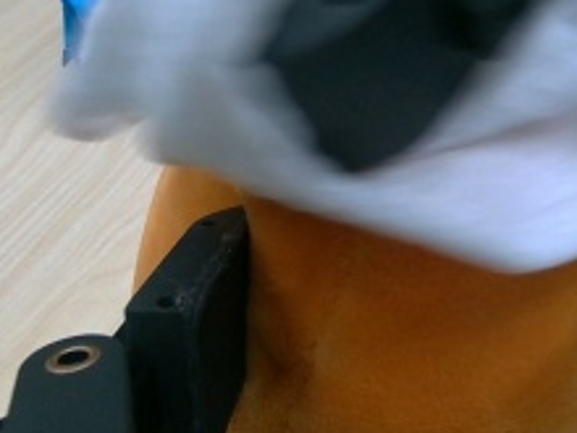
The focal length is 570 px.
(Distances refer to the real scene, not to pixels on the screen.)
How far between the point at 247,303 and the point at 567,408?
0.049 m

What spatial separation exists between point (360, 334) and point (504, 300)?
19 mm

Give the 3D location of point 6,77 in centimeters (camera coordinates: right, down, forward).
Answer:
(-17.0, -8.5, 37.3)

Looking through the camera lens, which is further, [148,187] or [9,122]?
[9,122]

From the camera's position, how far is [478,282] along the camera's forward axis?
71mm

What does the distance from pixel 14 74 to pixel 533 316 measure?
37.7 centimetres

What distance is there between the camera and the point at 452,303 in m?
0.072

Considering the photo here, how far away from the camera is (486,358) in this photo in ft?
0.238

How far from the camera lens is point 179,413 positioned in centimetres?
7.1

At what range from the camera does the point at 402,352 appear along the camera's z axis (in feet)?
0.242

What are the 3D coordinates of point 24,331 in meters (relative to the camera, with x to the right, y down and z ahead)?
(-0.096, 0.042, 0.225)

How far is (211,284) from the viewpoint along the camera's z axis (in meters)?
0.074

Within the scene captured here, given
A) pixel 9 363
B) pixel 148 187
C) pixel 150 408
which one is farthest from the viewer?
pixel 148 187

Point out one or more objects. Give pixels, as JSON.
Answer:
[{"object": "wipe", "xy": [549, 169]}]

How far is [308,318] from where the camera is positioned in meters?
0.078

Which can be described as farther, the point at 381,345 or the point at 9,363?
the point at 9,363

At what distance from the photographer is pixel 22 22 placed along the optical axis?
431mm
